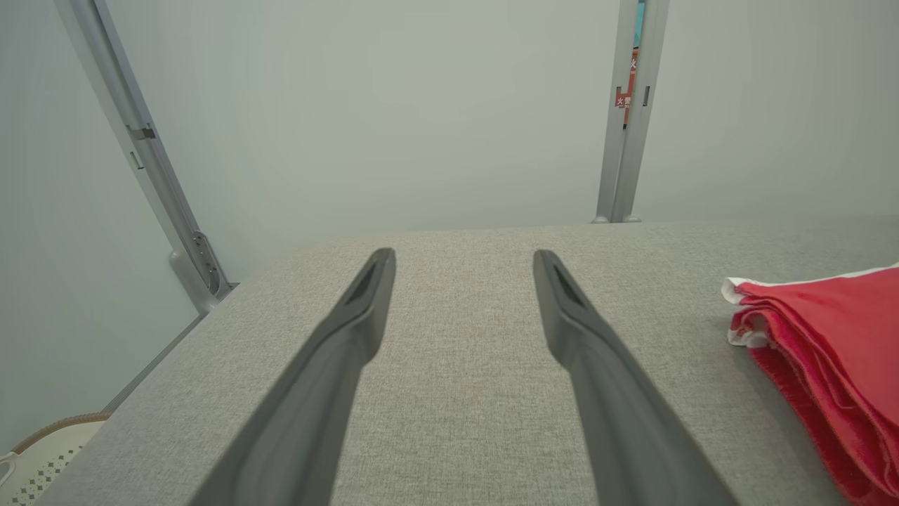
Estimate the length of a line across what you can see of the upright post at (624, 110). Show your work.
Real span ~ 8.0 cm
Opposite edges: (608, 108), (650, 114)
Span in pixels = sqrt((650 - 608)**2 + (114 - 108)**2) = 42 px
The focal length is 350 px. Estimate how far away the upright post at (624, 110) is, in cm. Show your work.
Depth = focal length * real span / span in pixels = 350 * 8.0 / 42 = 66.7 cm
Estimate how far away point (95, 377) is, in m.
0.580
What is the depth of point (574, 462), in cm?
19.1
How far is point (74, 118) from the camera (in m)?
0.542
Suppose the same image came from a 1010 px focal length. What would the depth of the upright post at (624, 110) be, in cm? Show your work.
Depth = focal length * real span / span in pixels = 1010 * 8.0 / 42 = 192.4 cm
